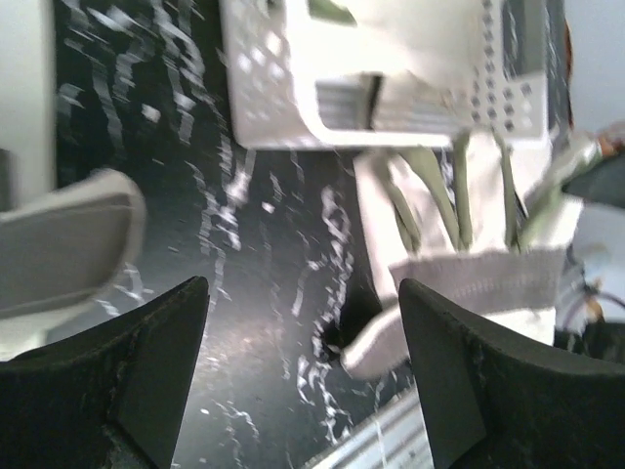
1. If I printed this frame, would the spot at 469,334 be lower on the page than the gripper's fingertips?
Yes
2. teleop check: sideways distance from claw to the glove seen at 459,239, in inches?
4.2 in to the right
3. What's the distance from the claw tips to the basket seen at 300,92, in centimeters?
Around 8.4 cm
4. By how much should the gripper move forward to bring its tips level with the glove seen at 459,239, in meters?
Around 0.089 m
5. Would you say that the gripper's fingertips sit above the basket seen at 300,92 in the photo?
No
